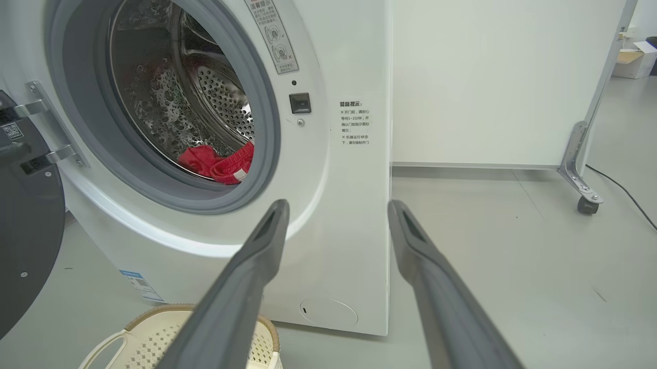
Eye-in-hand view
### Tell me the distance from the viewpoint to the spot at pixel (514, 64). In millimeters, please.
645

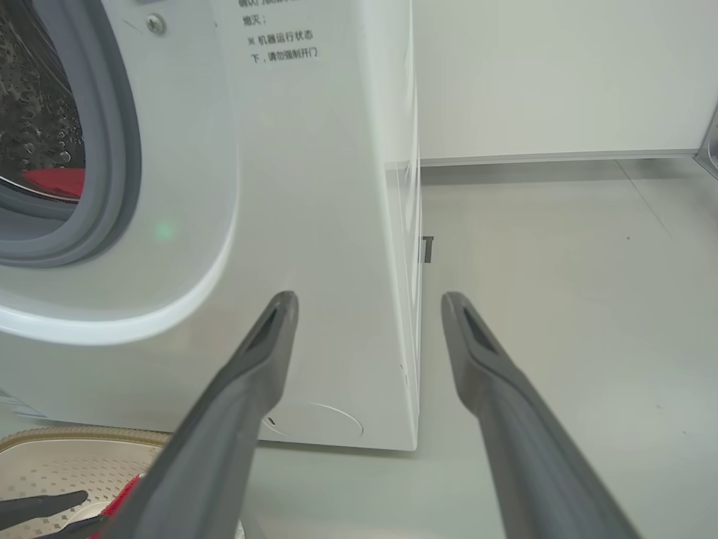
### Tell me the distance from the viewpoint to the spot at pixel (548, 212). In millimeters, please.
723

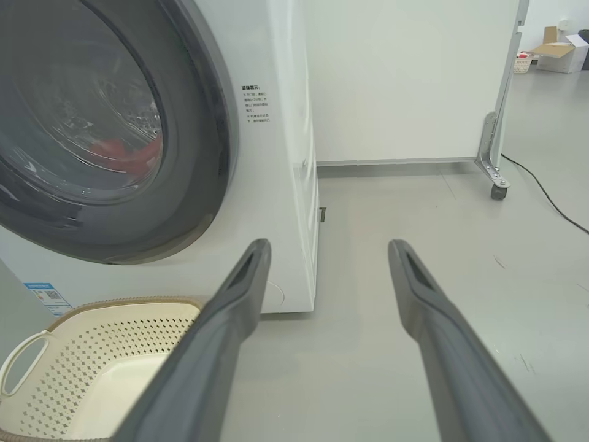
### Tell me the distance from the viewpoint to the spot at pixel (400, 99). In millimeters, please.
890

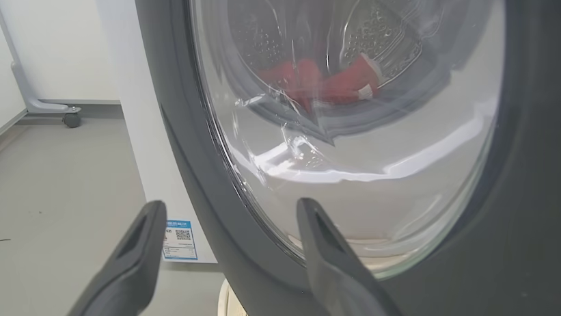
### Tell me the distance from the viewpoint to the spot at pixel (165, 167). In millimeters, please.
442

